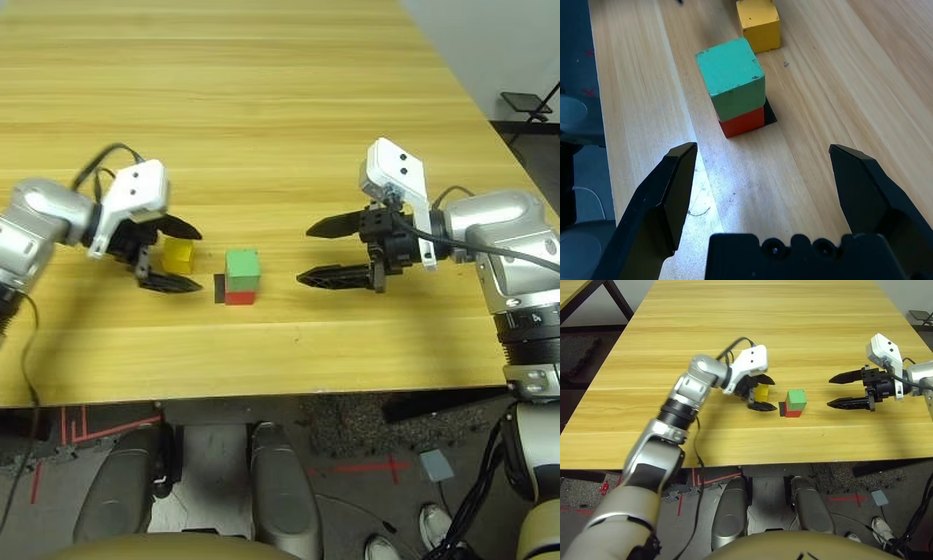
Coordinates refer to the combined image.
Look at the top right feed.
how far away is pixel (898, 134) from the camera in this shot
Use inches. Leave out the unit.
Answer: 8.3
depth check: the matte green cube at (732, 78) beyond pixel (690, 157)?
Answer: yes
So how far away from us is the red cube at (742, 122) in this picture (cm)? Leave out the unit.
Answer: 21.1
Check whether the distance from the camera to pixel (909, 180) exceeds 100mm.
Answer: yes
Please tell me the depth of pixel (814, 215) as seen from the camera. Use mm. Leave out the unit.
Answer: 193
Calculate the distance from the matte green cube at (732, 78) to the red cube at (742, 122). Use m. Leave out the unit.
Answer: 0.053
